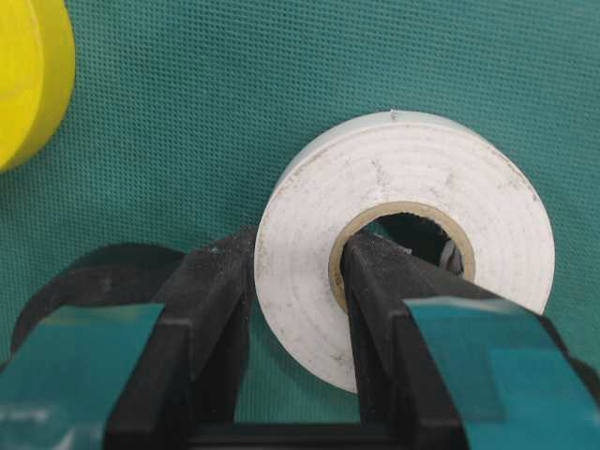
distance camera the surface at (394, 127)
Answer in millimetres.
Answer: 128 millimetres.
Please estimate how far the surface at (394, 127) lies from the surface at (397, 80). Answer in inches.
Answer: 1.4 inches.
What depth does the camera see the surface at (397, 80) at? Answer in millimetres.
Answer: 157 millimetres.
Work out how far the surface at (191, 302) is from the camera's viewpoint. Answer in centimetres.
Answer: 10.1 centimetres.
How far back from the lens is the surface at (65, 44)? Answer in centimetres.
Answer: 15.4 centimetres.
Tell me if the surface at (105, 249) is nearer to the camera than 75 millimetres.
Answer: No.
